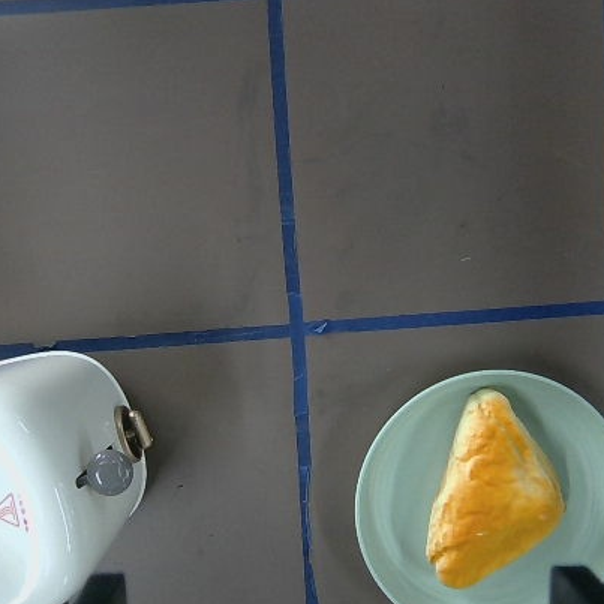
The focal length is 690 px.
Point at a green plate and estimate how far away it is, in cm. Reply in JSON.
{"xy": [403, 468], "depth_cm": 51.0}
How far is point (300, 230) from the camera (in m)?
0.50
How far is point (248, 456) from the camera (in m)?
0.51
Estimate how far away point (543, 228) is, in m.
0.50
